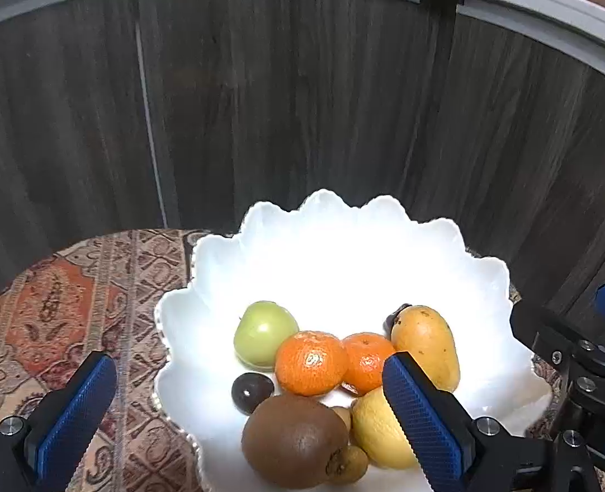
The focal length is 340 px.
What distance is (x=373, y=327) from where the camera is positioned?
0.947 ft

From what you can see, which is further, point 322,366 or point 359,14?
point 359,14

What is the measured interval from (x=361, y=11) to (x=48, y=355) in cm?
54.1

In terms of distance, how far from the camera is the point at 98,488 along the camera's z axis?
0.512 ft

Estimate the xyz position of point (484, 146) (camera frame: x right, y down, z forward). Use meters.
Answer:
(0.274, -0.146, 0.445)

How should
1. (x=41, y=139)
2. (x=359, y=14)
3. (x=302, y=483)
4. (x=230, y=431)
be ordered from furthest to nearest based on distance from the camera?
1. (x=359, y=14)
2. (x=41, y=139)
3. (x=230, y=431)
4. (x=302, y=483)

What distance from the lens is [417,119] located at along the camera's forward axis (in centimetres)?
55.8

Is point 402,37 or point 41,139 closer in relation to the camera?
point 41,139

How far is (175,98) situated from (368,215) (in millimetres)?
268

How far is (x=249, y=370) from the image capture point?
23.6 cm

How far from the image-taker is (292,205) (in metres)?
0.57

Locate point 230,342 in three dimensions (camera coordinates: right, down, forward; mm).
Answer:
(-52, 72, 244)

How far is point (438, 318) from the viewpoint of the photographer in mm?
237

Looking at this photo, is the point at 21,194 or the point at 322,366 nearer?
the point at 322,366

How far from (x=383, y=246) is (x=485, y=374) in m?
0.15

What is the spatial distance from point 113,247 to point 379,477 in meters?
0.33

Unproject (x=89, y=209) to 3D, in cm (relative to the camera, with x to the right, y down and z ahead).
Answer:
(-29.2, -5.4, 40.7)

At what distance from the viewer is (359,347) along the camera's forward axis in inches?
8.88

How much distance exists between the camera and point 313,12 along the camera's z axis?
1.214 ft

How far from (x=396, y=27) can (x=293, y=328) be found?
1.487 ft

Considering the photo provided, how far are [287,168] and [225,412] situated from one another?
387mm

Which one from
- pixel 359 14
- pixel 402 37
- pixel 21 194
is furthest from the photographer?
pixel 402 37

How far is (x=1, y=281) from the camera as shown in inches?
15.52
